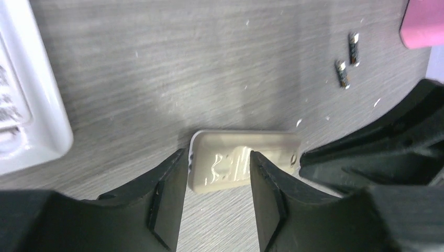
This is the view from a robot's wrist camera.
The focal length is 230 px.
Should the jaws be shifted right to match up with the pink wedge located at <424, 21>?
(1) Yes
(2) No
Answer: (1)
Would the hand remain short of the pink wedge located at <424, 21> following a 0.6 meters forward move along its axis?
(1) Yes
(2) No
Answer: (2)
